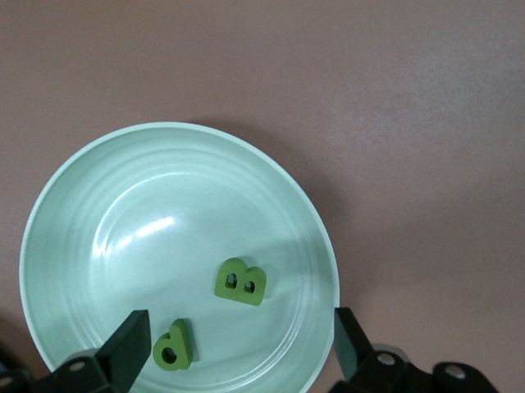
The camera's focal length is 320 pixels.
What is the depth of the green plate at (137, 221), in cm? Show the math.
Physical span ≈ 19.2 cm
Edges: (20, 257), (334, 257)
Span in the image = 334 - 20 = 314 px
Depth = focal length * physical span / span in the image = 320 * 19.2 / 314 = 19.6 cm
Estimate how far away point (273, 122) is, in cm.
19.9
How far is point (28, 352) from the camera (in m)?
0.24
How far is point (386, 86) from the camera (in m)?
0.19
